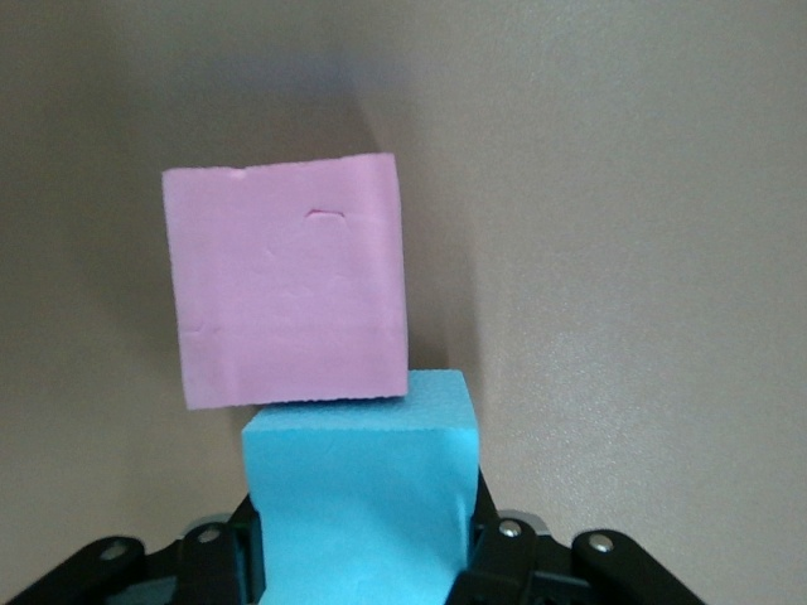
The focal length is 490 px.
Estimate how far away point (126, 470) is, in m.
0.197
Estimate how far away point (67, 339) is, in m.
0.193
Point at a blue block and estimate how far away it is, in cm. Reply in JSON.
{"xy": [362, 485], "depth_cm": 11.6}
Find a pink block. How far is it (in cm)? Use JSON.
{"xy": [286, 251], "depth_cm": 12.4}
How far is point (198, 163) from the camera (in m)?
0.183
